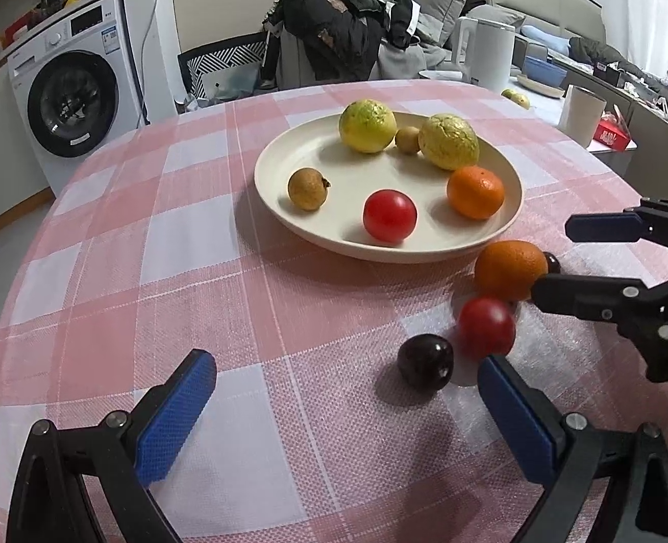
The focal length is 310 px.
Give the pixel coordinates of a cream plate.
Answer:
[298, 220]

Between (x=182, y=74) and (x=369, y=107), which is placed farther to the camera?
(x=182, y=74)

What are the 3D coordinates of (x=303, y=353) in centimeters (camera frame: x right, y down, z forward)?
(-1.5, 4.0, 14.9)

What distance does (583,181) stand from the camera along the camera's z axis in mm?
250

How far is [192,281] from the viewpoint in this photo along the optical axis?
0.591 feet

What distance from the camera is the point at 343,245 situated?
0.157 meters

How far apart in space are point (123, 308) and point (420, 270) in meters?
0.187

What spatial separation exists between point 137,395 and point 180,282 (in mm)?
76

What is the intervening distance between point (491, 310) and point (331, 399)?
0.269 feet

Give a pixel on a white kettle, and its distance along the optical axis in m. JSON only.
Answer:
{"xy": [490, 51], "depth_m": 0.628}

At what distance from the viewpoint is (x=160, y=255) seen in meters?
0.197

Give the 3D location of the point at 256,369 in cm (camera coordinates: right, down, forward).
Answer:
(-3.7, 4.7, 14.3)

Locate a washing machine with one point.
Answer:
(73, 100)

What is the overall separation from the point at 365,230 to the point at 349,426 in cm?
11.9

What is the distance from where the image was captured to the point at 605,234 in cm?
14.3

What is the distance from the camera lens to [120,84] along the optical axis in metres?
0.873

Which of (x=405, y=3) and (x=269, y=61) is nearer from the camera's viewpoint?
(x=405, y=3)

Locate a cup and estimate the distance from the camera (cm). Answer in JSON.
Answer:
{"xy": [579, 113], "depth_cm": 45.3}

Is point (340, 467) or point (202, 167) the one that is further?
point (202, 167)

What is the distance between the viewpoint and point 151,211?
0.761 ft

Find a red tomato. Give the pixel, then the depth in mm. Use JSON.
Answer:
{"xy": [486, 327], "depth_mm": 125}

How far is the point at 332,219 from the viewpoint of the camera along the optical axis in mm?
206
